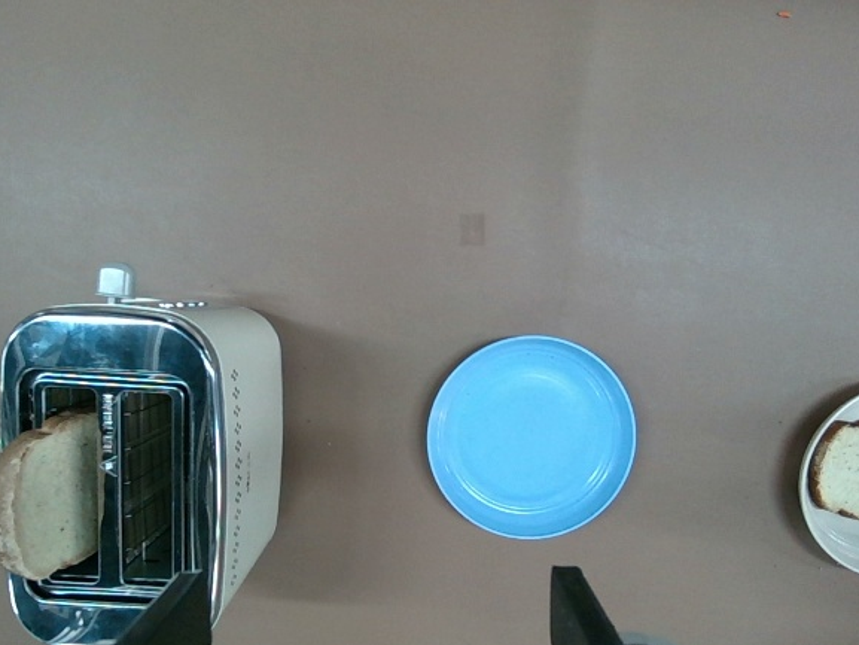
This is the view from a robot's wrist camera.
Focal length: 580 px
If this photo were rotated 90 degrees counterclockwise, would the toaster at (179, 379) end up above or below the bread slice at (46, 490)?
Above
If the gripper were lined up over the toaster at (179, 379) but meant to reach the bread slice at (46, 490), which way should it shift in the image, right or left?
Left
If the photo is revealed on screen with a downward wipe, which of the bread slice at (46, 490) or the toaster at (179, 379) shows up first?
The toaster
